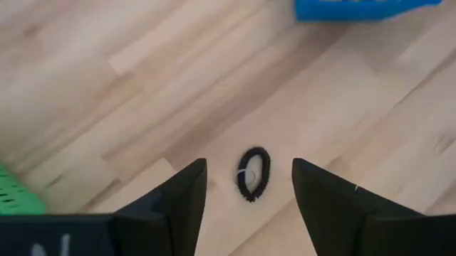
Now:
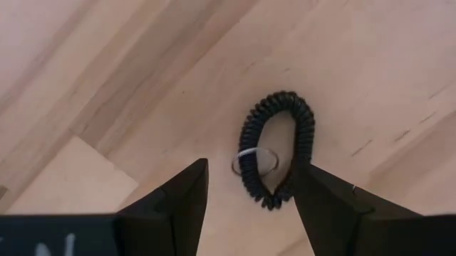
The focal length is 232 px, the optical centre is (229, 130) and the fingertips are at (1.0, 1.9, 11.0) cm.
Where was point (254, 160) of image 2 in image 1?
[244, 175]
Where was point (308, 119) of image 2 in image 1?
[268, 159]
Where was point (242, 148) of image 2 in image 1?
[239, 169]
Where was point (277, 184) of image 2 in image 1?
[254, 189]
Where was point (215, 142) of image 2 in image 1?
[225, 167]
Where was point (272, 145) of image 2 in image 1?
[252, 170]
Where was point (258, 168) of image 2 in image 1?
[245, 180]
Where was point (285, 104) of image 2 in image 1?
[258, 152]
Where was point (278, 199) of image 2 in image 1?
[254, 196]
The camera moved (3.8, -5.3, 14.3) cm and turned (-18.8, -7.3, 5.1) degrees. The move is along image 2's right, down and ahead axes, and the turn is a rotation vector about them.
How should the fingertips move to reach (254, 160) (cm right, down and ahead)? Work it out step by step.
In image 1: (244, 175)
Lens distortion: small
Corrected for the turn = (244, 175) rotated by (18.8, 7.3, -5.1) degrees = (275, 95)
Disparity in y = 95 - 160 = -65 px
Pixels from centre = 95 - 130 = -35 px
Depth = (focal length * move down - pixels from centre * move ahead) / disparity = (232 * (-5.3) - (-35) * 14.3) / (-65) = (-1229.6 - (-500.5)) / (-65) = -729.1 / (-65) = 11.2 cm
Right of the camera = (x - centre x) * depth / focal length = (254 - 229) * 11.2 / 232 = 1.2 cm
Down from the camera = (y - centre y) * depth / focal length = (160 - 130) * 11.2 / 232 = 1.4 cm
From the fingertips = (right, down, depth) - fingertips = (1.2, 1.4, 11.2) - (1.0, 1.9, 11.0) = (0.2, -0.5, 0.2) cm
Between the fingers? yes
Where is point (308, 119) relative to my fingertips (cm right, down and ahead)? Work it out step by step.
In image 1: (268, 159)
Lens distortion: small
Corrected for the turn = (268, 159) rotated by (18.8, 7.3, -5.1) degrees = (299, 77)
Disparity in y = 77 - 119 = -42 px
Pixels from centre = 77 - 130 = -53 px
Depth = (focal length * move down - pixels from centre * move ahead) / disparity = (232 * (-5.3) - (-53) * 14.3) / (-42) = (-1229.6 - (-757.9)) / (-42) = -471.7 / (-42) = 11.2 cm
Right of the camera = (x - centre x) * depth / focal length = (308 - 229) * 11.2 / 232 = 3.8 cm
Down from the camera = (y - centre y) * depth / focal length = (119 - 130) * 11.2 / 232 = -0.5 cm
From the fingertips = (right, down, depth) - fingertips = (3.8, -0.5, 11.2) - (1.0, 1.9, 11.0) = (2.8, -2.4, 0.2) cm
Between the fingers? no
